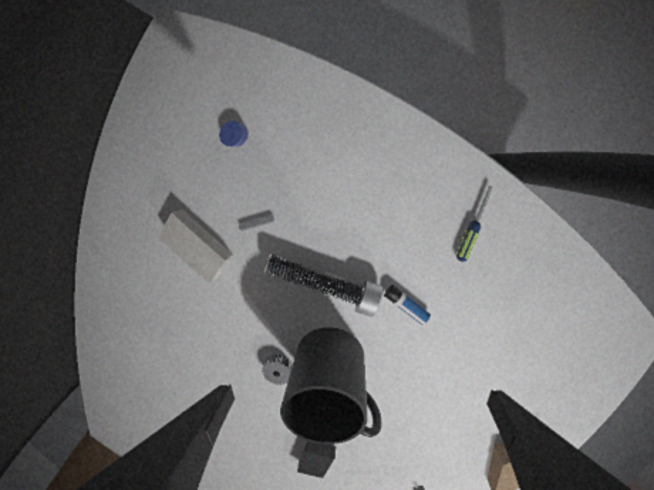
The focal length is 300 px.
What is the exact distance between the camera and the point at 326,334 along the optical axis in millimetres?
286

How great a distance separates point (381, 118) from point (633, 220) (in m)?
1.45

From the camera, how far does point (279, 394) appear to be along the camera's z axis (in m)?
0.33

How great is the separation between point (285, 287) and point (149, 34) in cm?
32.0

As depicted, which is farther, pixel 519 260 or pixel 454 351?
pixel 454 351

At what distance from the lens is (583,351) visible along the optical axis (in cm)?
28.1

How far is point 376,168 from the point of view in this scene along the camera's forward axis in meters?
0.26

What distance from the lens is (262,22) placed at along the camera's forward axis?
33.29 inches

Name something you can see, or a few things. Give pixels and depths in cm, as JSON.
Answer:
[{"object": "gear", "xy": [276, 369], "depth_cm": 30.2}, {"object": "battery", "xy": [407, 304], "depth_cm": 27.1}, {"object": "block", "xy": [195, 246], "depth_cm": 26.9}, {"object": "mug", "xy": [326, 409], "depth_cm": 27.1}, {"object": "bolt", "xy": [340, 289], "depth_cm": 26.5}, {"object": "screwdriver", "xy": [472, 232], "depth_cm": 25.0}]

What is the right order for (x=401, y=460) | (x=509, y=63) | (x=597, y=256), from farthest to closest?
(x=509, y=63) → (x=401, y=460) → (x=597, y=256)

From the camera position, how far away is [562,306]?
0.27 metres

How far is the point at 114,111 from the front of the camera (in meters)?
0.26

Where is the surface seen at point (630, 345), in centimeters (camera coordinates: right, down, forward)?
(45.9, 14.7, 27.2)

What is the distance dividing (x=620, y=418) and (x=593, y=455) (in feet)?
1.38

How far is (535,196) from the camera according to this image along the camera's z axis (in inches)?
9.66

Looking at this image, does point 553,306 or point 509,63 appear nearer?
point 553,306

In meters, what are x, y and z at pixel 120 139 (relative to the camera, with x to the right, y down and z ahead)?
(-0.232, -0.119, 0.270)

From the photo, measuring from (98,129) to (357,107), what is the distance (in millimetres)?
421
